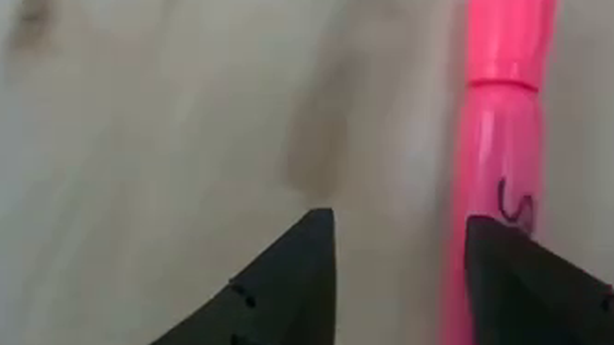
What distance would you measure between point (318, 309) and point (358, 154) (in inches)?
2.07

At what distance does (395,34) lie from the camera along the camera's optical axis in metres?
0.13

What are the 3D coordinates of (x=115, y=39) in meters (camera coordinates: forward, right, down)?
(0.133, -0.042, -0.029)

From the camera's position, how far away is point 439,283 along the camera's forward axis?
0.13m

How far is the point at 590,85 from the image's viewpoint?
0.425ft

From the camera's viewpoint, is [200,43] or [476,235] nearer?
[476,235]

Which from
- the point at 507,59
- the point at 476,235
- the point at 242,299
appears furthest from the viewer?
the point at 507,59

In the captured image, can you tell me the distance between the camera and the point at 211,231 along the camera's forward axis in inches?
5.17

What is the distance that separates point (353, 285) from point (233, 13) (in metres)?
0.07

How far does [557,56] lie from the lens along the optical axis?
0.427ft

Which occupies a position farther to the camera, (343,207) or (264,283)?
(343,207)

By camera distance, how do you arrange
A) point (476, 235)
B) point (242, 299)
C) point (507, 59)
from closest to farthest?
1. point (242, 299)
2. point (476, 235)
3. point (507, 59)

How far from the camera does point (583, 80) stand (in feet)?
0.42

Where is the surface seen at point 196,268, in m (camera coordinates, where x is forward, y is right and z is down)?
(0.131, -0.023, 0.020)

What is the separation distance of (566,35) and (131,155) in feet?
0.33

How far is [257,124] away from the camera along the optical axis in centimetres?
13.2

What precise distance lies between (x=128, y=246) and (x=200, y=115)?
0.104 ft

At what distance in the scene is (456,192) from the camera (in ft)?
0.40

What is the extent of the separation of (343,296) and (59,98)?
75 mm

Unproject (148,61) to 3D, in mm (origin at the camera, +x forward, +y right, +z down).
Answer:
(133, -35, -24)

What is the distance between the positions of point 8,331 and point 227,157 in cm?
5.8

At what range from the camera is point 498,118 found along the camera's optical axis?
0.383 ft
